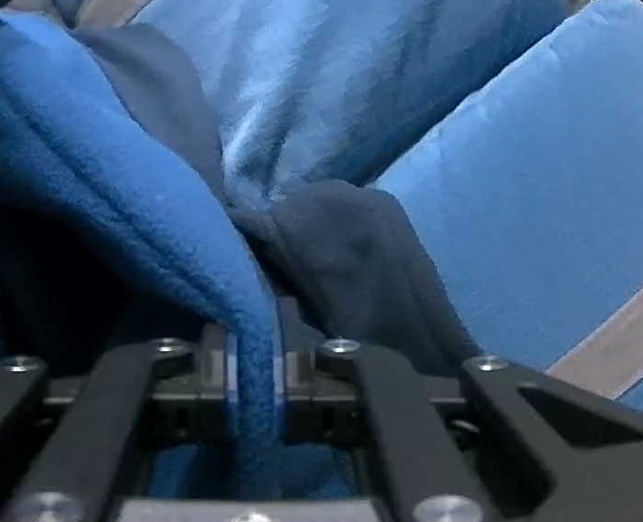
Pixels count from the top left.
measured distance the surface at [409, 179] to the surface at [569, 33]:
6.0 inches
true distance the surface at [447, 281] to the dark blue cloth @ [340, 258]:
3.2 inches
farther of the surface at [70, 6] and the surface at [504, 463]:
The surface at [70, 6]
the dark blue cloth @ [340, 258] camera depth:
14.0 inches
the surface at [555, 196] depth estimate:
15.6 inches
